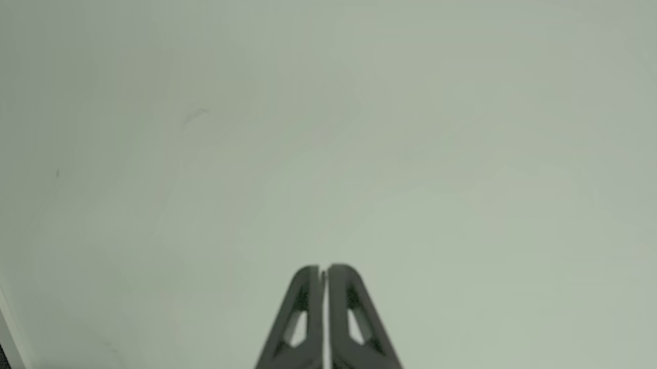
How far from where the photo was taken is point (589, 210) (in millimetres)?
640

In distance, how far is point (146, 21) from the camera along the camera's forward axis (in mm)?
535

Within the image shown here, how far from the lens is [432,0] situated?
536 millimetres

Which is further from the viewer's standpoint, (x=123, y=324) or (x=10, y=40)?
(x=123, y=324)

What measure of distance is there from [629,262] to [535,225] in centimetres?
15.2

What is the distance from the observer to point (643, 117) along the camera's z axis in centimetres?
59.2

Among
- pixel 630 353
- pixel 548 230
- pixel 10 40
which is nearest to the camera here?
pixel 10 40

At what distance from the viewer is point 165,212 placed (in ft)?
2.056

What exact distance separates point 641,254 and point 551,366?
0.218 meters

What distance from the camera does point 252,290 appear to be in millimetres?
679

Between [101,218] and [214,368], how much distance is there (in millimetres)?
290

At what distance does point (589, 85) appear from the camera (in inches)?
22.68

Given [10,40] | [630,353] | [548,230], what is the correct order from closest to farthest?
[10,40]
[548,230]
[630,353]

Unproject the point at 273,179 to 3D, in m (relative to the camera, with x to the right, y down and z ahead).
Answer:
(-0.068, -0.005, 0.611)

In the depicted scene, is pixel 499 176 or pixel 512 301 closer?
pixel 499 176

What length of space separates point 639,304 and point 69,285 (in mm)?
812

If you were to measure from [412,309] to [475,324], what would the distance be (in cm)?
9.9

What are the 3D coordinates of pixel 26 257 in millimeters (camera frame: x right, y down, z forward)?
(-413, 100, 654)

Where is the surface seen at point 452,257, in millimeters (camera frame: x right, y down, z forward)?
(168, 99, 666)

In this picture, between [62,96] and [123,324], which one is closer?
[62,96]

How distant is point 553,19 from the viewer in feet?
1.794

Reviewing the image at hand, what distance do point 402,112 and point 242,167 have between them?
19.9cm

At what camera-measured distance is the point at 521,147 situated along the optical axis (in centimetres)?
60.4
